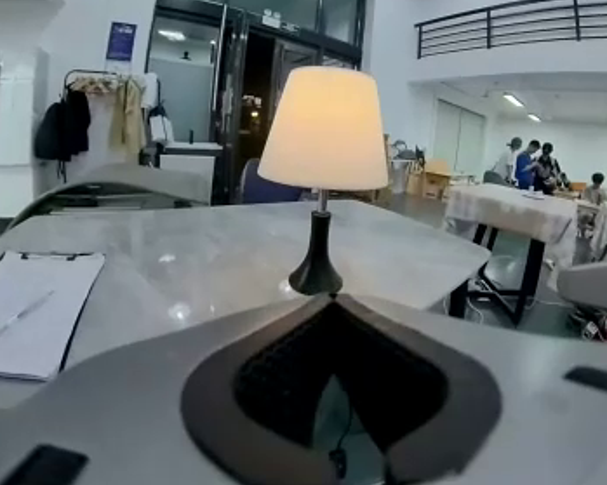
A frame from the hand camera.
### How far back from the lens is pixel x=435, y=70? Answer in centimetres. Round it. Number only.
385

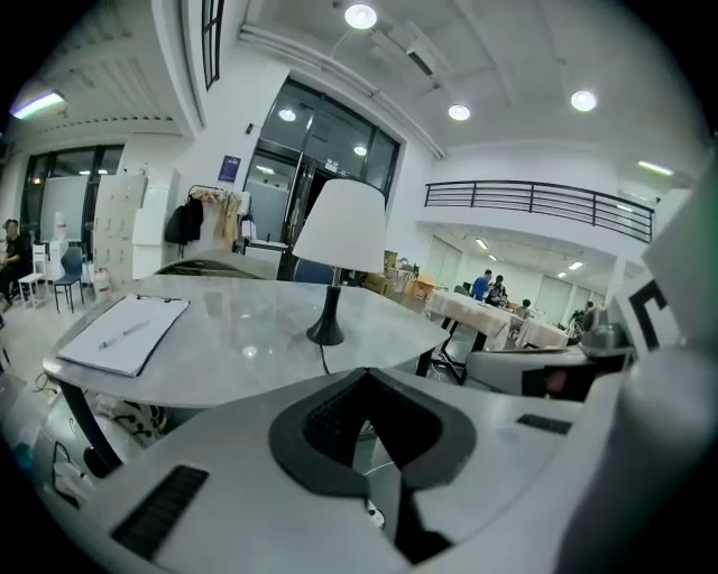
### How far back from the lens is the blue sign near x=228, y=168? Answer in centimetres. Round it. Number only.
213

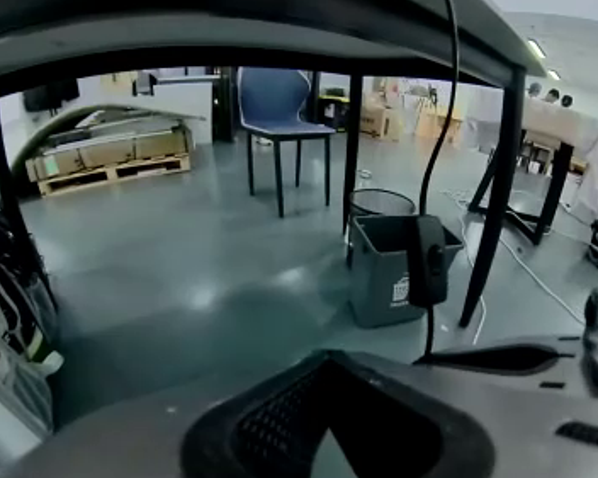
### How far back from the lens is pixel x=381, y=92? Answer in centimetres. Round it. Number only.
362

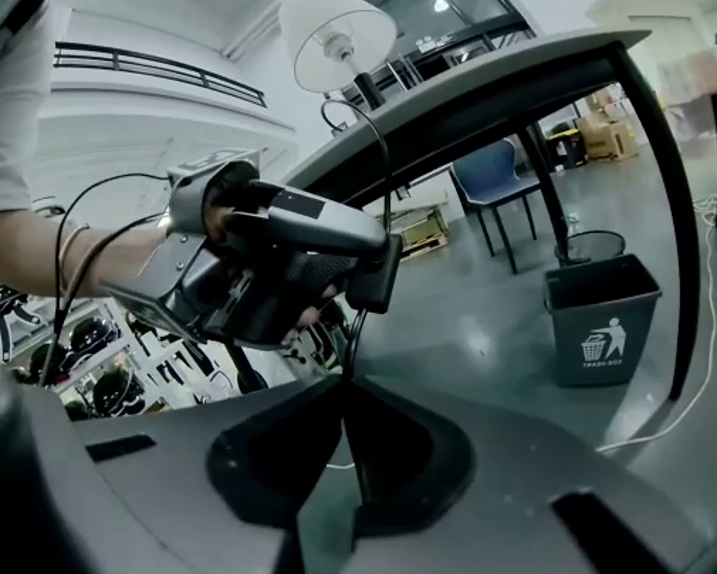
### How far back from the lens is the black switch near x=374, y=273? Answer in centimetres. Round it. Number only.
14

